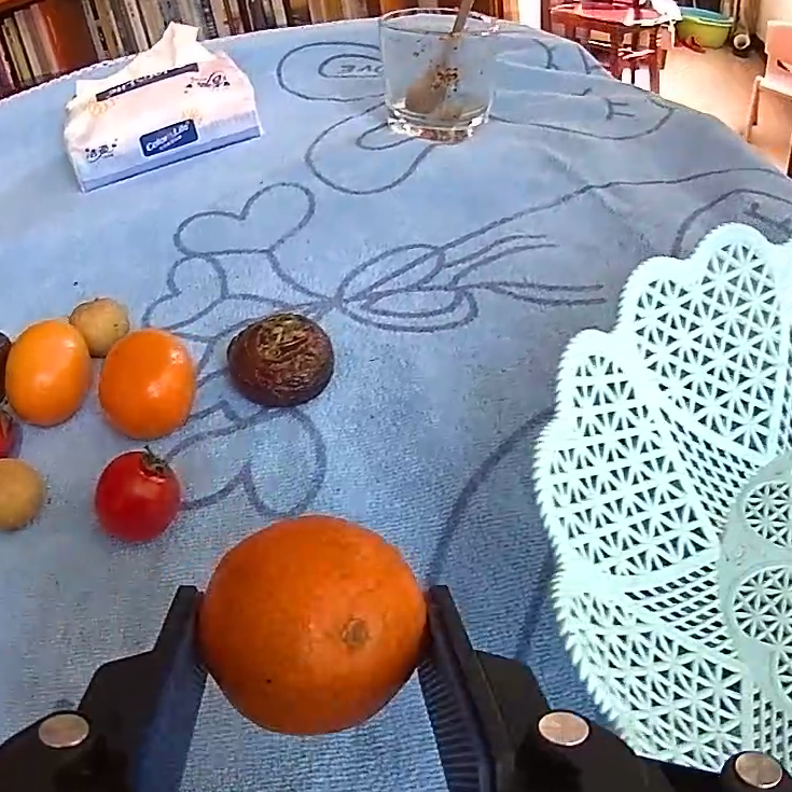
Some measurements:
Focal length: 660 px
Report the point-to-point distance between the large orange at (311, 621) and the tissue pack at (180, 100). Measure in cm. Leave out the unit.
38.0

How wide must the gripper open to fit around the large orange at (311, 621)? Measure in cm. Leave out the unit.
3.7

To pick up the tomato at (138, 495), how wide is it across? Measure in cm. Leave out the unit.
2.7

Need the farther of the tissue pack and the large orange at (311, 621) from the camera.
tissue pack

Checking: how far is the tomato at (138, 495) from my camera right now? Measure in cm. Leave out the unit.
20.2

